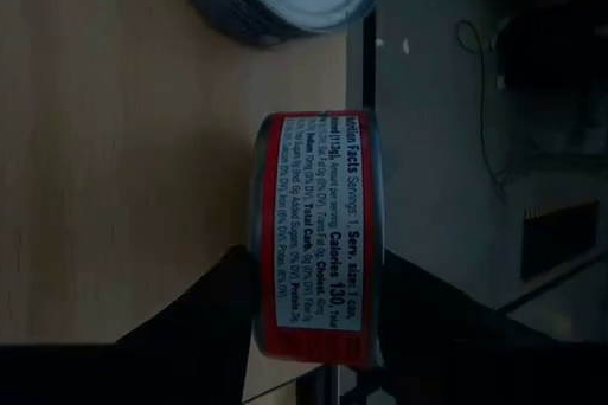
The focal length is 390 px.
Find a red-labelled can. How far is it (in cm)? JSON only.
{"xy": [321, 239], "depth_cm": 9.0}
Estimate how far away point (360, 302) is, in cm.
9.0
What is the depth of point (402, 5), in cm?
120.2
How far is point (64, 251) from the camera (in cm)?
12.6
